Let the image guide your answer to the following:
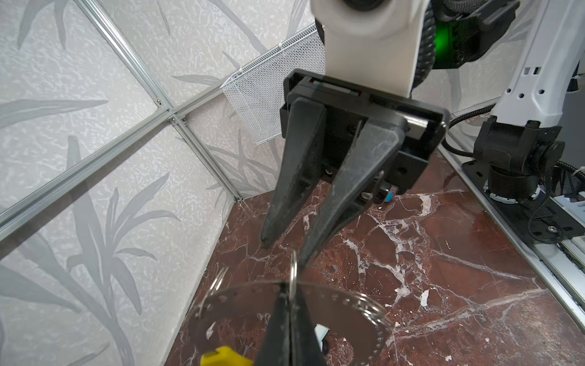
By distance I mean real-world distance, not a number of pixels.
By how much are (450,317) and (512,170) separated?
23.2 cm

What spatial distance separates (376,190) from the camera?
13.5cm

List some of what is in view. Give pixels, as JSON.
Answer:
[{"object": "keyring", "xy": [369, 304]}]

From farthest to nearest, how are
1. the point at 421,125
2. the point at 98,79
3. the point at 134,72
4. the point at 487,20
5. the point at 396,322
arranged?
the point at 134,72
the point at 98,79
the point at 396,322
the point at 487,20
the point at 421,125

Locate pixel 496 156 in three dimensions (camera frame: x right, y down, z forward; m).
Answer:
(0.324, -0.038, 0.324)

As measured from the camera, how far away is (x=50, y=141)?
42.3 cm

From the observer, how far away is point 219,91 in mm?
627

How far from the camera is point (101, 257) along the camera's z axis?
1.471ft

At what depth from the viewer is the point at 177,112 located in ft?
2.248

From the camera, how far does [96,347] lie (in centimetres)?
40.5

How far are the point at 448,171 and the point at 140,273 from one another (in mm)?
784

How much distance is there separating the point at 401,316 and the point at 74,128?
0.755 m

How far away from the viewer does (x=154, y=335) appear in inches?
19.57

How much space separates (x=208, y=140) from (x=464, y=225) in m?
0.773

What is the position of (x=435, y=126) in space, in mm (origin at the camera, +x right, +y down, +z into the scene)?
(81, -30, 116)

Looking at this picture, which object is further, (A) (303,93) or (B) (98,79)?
(B) (98,79)

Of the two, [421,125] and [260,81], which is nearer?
[421,125]

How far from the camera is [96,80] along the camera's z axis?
52.7 cm
